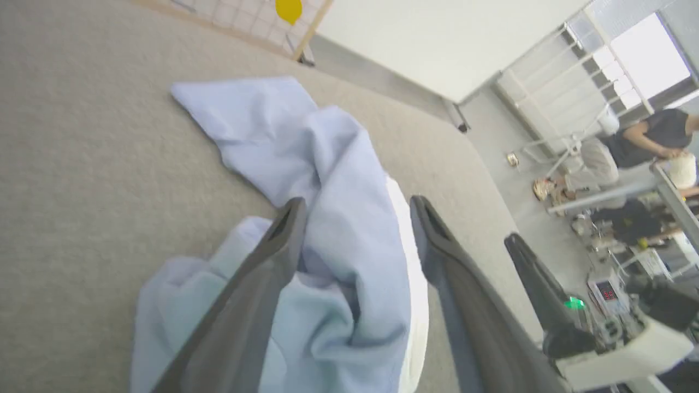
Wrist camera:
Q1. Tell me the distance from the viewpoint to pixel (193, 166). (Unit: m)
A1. Its depth is about 0.188 meters.

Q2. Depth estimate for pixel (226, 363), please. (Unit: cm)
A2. 5.3 centimeters, roughly.

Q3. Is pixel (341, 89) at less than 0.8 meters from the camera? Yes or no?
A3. yes

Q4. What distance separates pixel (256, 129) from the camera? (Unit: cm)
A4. Roughly 23.3 centimeters from the viewpoint.

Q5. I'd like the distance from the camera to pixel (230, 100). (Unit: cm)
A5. Somewhere near 23.1 centimeters.

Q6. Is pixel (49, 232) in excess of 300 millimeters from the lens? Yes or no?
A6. no

